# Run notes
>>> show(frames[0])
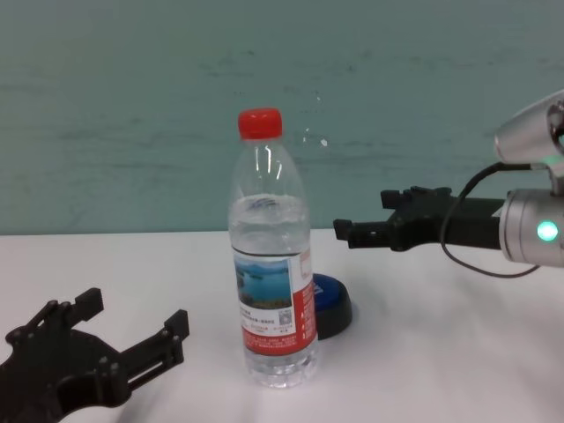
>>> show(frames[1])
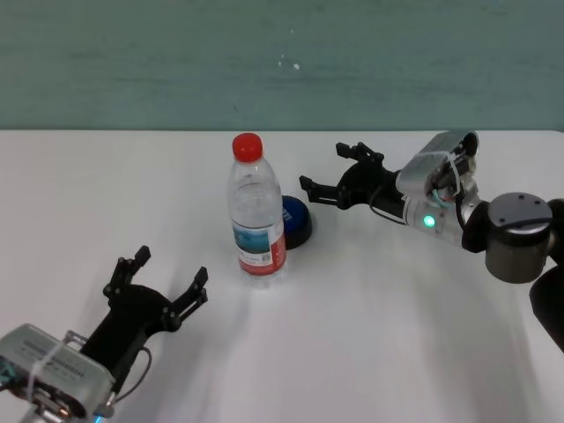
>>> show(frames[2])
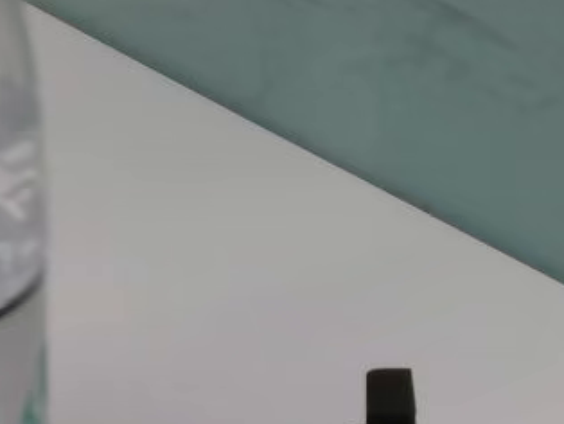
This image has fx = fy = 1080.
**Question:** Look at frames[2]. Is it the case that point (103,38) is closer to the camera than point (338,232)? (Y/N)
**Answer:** N.

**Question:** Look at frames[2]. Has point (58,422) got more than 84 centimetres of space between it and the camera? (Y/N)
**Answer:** N.

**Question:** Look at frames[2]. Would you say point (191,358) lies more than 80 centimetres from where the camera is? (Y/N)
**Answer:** N.

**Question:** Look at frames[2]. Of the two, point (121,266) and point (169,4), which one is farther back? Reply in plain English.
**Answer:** Point (169,4) is more distant.

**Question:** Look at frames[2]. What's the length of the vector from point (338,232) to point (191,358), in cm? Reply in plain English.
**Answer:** They're about 12.8 centimetres apart.

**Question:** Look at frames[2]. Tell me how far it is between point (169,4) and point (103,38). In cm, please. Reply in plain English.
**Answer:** I'd say 10.2 centimetres.

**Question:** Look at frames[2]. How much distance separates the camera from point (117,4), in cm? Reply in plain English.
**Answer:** Roughly 75.2 centimetres from the viewpoint.

